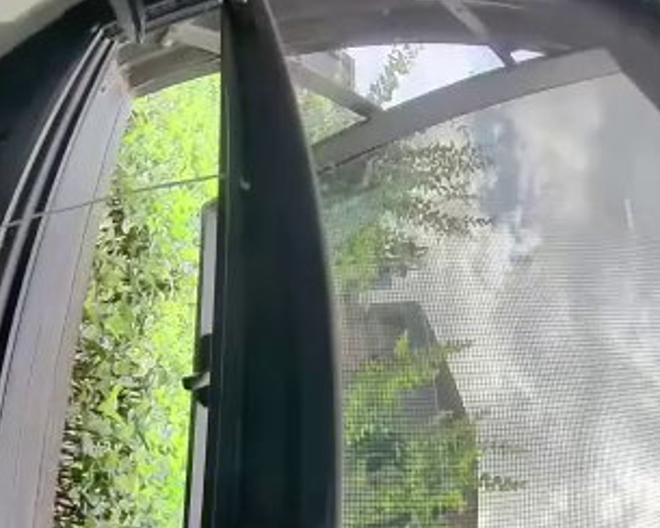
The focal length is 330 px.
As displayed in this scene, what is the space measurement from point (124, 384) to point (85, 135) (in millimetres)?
361

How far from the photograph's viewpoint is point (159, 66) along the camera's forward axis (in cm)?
42.4

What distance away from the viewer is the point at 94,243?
0.292m

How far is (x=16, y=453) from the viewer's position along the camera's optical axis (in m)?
0.113

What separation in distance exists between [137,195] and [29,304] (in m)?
0.525

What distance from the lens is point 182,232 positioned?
0.746 m

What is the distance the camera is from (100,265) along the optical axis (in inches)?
16.33

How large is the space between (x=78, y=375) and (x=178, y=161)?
2.018 feet

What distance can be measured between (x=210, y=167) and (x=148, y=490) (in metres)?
0.880

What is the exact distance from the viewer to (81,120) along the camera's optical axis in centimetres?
24.4

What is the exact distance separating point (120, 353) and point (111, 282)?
0.378 feet

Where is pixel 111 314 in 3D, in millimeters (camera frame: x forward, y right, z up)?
(412, -316, -61)

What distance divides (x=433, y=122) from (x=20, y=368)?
0.603m

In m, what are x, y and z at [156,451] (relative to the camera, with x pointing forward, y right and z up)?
(0.426, -0.267, -0.304)

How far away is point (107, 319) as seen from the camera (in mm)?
399

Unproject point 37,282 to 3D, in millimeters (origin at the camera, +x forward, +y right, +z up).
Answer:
(163, -188, 1)

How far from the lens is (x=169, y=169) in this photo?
0.732 meters

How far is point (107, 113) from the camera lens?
34.7 centimetres
